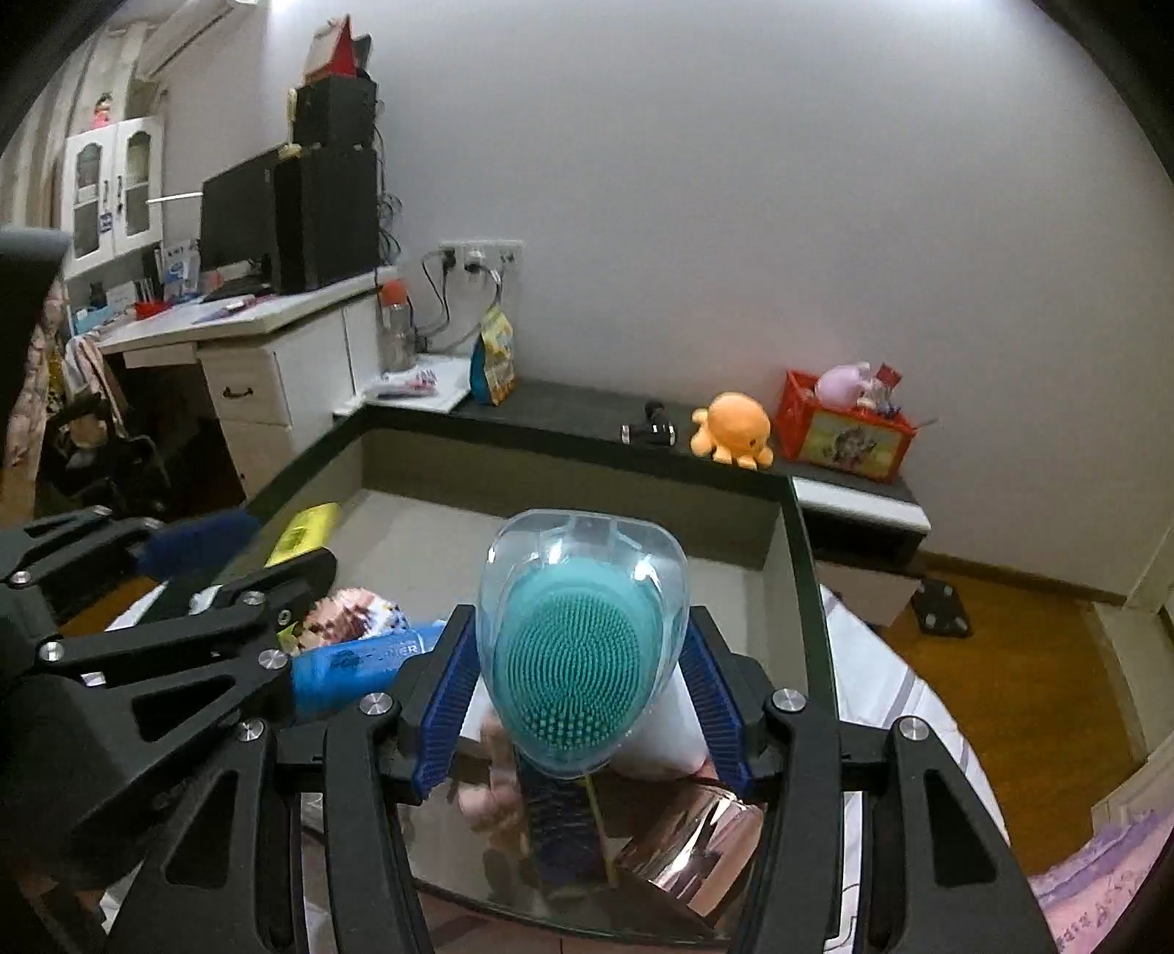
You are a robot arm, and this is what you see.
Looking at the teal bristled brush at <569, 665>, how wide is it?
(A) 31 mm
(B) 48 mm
(B) 48 mm
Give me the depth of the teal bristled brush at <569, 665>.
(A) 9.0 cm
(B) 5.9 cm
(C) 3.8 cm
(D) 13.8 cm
(A) 9.0 cm
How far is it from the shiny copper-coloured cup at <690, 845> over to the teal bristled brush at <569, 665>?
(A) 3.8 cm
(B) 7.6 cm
(B) 7.6 cm
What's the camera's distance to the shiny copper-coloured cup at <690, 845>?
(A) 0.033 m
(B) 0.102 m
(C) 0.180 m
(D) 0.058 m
(B) 0.102 m
